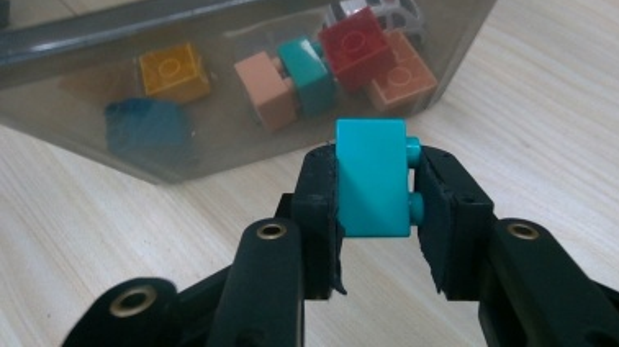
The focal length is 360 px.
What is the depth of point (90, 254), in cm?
19.3
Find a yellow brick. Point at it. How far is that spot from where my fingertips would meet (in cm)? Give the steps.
Where the fingertips would meet: at (374, 177), depth ~ 11.2 cm
Yellow brick: at (174, 77), depth ~ 11.8 cm
Ahead = object depth - fingertip depth = 11.8 - 11.2 = 0.6 cm
Right of the fingertips ~ -6.6 cm
Down from the fingertips ~ -3.3 cm
Total distance = sqrt(ahead**2 + right**2 + down**2) = sqrt(0.6**2 + (-6.6)**2 + (-3.3)**2) = 7.4 cm
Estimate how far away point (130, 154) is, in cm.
15.8
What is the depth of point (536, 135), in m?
0.211
